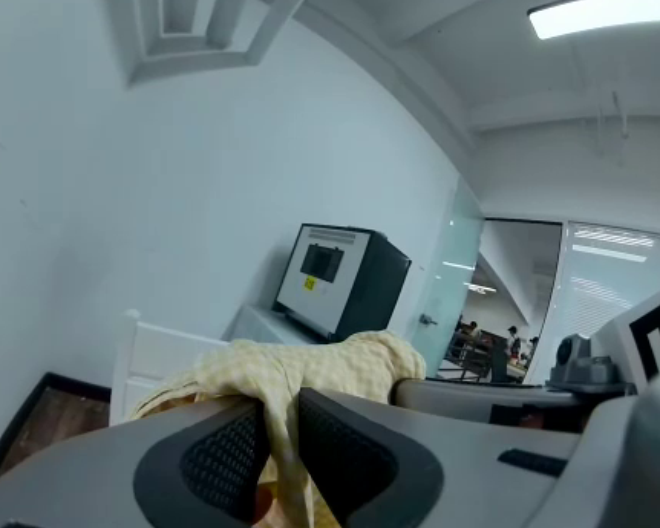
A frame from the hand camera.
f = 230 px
- From where the camera sits, does point (156, 86) lie nearer than point (213, 410)? (yes/no)
= No
- From where the camera sits, does point (366, 268) lie nearer than point (470, 141)? (yes/no)
= Yes
- From where the camera sits, does point (176, 215) lie nearer than point (118, 369)? (yes/no)
= No
- From this vantage point, how far off is point (403, 299), in cm?
= 190.4
- Can you estimate how far point (366, 268) is from point (213, 410), in cm?
= 80.3
